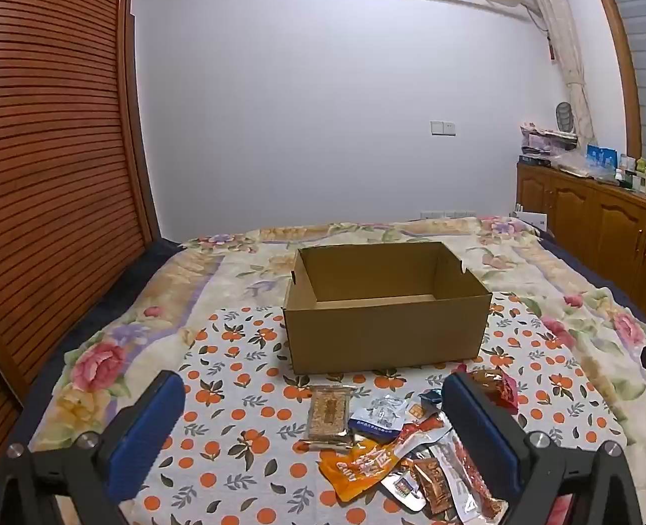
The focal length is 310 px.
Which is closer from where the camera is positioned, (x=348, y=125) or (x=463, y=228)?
(x=463, y=228)

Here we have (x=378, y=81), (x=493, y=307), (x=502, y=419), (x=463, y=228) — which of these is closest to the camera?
(x=502, y=419)

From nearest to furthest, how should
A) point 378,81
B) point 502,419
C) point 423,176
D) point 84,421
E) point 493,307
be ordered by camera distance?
point 502,419, point 84,421, point 493,307, point 378,81, point 423,176

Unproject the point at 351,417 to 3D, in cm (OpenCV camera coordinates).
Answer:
(3.8, 19.5, 35.2)

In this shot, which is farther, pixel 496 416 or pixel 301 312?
pixel 301 312

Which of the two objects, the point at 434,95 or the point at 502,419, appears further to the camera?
the point at 434,95

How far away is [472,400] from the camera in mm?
89

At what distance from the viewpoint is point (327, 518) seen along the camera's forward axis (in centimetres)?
23.9

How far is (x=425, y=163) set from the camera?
1865 millimetres

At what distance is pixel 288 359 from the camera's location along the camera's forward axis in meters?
0.50

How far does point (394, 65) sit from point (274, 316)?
69.84 inches

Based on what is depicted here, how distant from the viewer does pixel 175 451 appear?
1.036ft

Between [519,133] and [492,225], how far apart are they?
1212 mm

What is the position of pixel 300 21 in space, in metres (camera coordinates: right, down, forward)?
(-0.129, -1.524, 1.492)

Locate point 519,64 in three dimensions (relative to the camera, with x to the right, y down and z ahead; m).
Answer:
(1.415, -1.462, 1.527)

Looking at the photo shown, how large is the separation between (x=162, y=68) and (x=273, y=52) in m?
0.75

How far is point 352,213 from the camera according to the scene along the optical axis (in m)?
1.99

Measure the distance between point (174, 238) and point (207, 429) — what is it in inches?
76.15

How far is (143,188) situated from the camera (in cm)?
92.9

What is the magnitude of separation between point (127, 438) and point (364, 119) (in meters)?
1.97

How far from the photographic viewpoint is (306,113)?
174.2 cm

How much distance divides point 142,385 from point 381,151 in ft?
5.97

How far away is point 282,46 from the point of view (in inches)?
61.33
